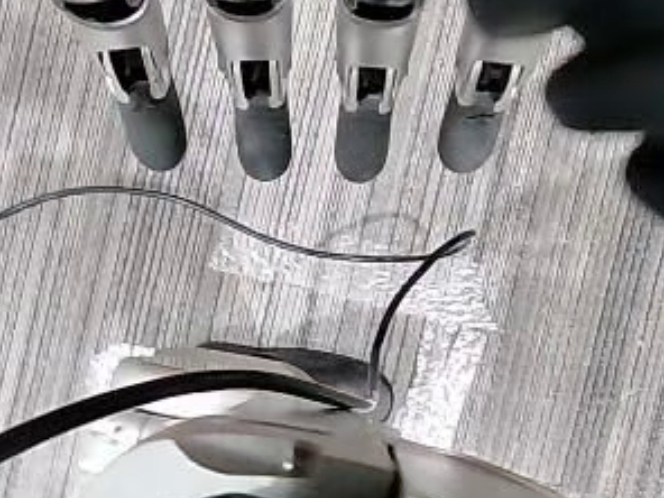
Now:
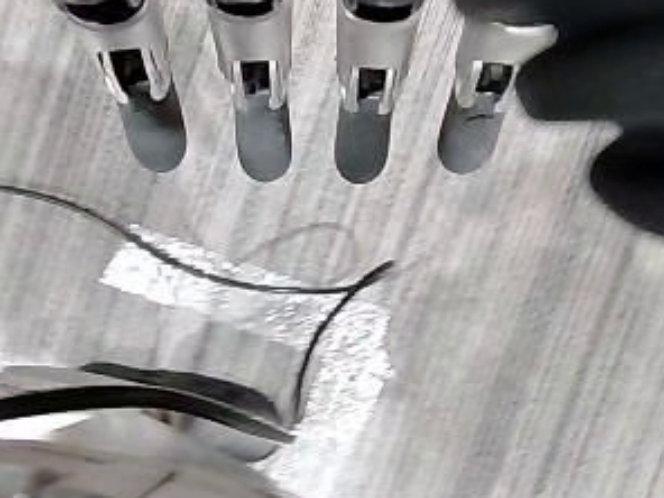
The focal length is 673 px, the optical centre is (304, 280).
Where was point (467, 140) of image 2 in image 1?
on the gripper
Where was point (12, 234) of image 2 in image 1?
[120, 231]
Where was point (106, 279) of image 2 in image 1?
[211, 264]
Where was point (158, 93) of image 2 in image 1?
on the gripper
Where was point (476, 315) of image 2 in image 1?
[573, 259]
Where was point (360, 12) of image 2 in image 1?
on the gripper
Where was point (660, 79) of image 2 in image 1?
on the gripper
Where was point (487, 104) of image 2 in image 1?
on the gripper
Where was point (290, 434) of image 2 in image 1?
[402, 394]
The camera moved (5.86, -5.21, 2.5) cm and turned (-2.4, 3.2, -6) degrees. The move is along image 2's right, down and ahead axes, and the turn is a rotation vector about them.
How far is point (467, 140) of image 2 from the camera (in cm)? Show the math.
In image 1: it moves with the camera, so can't triangulate
Depth by eye ~ 16.6 cm
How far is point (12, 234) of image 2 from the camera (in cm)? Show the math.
In image 1: (120, 231)
Lens distortion: small
Without the rotation = (120, 231) rotated by (2.4, -3.2, 6) degrees = (86, 180)
Parallax in x = 86 - 12 = 74 px
Pixels from centre = 86 - 304 = -218 px
Depth = (focal length * move right - pixels from centre * move ahead) / parallax = (673 * 5.86 - (-218) * 2.5) / 74 = (3943.78 - (-545)) / 74 = 4488.78 / 74 = 60.7 cm
